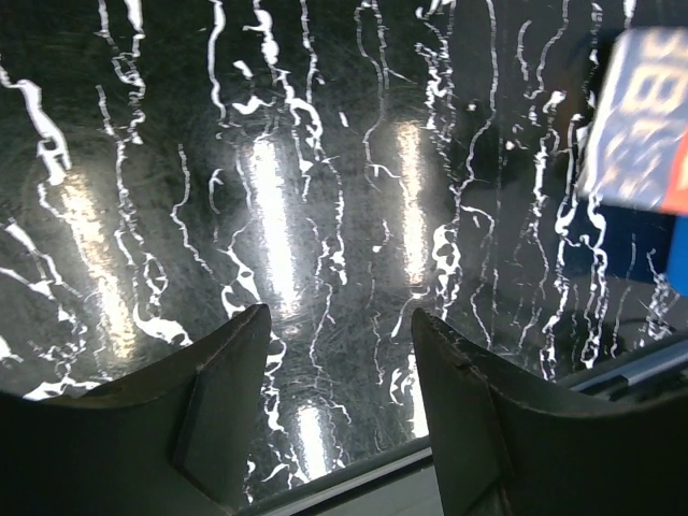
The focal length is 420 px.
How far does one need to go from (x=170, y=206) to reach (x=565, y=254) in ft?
1.133

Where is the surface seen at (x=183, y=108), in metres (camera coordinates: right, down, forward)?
(-0.093, -0.088, 0.238)

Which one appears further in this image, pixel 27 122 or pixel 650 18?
pixel 650 18

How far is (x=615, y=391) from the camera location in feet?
1.623

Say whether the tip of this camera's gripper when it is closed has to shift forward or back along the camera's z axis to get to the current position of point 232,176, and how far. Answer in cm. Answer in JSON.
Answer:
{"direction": "forward", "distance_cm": 11.1}

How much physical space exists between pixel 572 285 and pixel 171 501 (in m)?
0.423

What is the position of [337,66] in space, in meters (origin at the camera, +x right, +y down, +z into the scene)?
(-0.005, -0.124, 0.264)

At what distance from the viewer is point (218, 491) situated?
0.092m

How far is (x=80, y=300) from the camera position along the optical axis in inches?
9.76

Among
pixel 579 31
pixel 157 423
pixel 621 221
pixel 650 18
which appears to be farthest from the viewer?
pixel 621 221

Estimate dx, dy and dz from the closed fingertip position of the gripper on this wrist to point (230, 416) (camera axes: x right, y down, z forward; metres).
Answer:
(-0.026, 0.018, -0.049)

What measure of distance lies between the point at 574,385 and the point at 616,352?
0.066 metres

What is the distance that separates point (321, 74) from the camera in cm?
26.1

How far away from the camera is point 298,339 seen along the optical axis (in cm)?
31.2

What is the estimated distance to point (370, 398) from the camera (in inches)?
14.02

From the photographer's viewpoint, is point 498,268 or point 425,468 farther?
point 425,468

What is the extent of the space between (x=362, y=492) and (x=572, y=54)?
1.370 feet

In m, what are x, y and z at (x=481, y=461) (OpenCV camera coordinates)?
(0.024, 0.035, 0.074)

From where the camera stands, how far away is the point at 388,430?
376 mm

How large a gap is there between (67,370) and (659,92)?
18.58 inches

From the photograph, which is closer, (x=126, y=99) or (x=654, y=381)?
(x=126, y=99)

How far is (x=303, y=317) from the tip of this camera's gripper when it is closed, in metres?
0.163

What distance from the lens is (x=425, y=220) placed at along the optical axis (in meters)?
0.323

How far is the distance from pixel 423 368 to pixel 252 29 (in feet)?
0.703

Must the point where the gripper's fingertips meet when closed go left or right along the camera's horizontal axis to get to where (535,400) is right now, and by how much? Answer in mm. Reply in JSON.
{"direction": "right", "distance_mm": 33}

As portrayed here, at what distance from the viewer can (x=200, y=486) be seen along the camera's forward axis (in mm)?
80

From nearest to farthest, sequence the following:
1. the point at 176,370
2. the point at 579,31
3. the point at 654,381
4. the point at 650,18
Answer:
1. the point at 176,370
2. the point at 579,31
3. the point at 650,18
4. the point at 654,381
